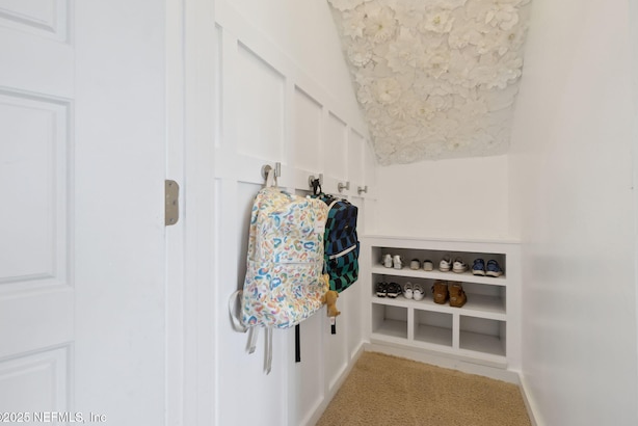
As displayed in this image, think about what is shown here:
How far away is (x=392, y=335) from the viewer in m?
1.87

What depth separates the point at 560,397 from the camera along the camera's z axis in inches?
35.1

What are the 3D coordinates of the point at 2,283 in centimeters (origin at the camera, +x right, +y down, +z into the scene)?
(-43, 10, 36)

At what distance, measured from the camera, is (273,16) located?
95 centimetres

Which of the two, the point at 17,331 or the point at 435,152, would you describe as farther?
the point at 435,152

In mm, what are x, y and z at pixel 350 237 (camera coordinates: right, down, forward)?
(140, 108, 1140)

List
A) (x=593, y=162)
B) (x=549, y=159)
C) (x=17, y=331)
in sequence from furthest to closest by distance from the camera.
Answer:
(x=549, y=159)
(x=593, y=162)
(x=17, y=331)

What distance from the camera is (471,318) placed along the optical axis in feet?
6.35

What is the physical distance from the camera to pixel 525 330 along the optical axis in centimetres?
142

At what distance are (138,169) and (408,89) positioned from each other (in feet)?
5.18

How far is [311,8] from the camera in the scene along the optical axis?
1206 millimetres

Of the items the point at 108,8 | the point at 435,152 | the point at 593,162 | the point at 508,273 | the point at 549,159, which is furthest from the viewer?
the point at 435,152

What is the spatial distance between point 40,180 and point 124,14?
30cm

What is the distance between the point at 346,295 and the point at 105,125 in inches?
55.3

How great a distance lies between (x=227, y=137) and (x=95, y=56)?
0.33 m

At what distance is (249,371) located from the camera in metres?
0.83

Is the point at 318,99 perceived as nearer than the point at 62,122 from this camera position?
No

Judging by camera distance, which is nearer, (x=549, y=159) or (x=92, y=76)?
(x=92, y=76)

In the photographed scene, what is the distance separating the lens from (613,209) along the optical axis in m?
0.58

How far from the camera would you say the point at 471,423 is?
122 cm

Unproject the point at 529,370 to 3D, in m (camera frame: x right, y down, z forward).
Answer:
(1.09, 0.82, 1.32)

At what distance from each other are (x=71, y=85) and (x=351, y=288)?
1530mm

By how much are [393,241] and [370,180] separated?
498 mm
